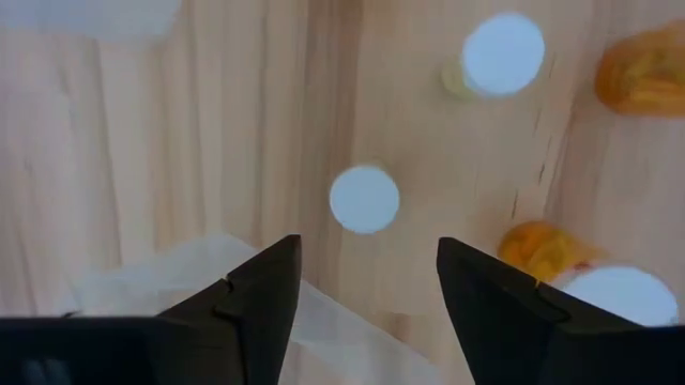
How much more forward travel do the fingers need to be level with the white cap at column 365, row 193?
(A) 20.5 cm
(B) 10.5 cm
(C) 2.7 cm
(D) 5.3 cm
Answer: C
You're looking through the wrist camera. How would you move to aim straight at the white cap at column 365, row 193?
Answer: 0.3 cm left, 1.2 cm up
